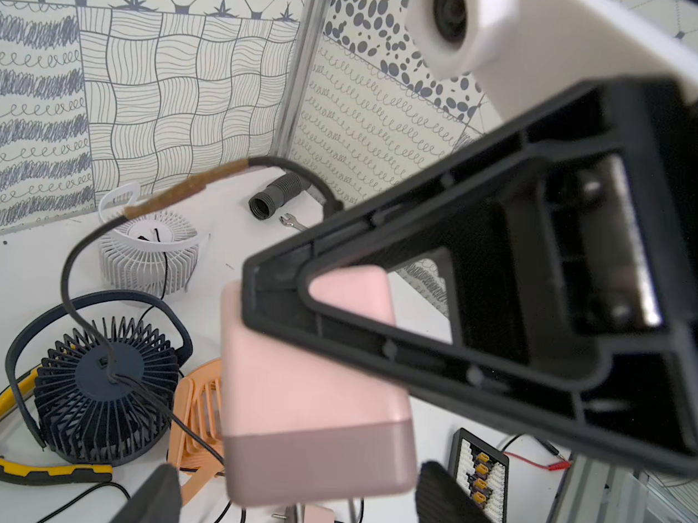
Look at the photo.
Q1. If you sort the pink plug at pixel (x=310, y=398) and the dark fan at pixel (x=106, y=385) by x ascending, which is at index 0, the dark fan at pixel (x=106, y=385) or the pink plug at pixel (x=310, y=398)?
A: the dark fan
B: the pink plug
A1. A

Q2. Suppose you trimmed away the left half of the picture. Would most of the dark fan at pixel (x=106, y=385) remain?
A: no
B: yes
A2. A

